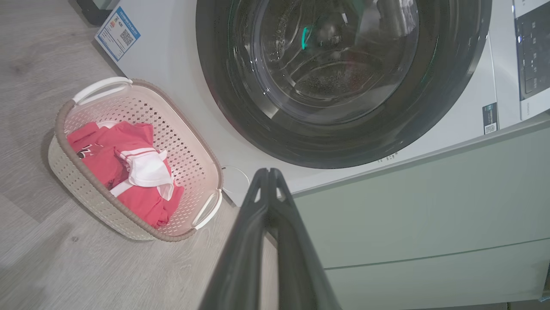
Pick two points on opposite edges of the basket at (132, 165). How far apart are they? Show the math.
Real span ≈ 26.0 cm
Edge pixels: (85, 205), (187, 121)
Apparent span = √((187 − 85)² + (205 − 121)²) = 132 px
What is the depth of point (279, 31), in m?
0.434
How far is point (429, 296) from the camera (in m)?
0.853
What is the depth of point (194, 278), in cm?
55.0
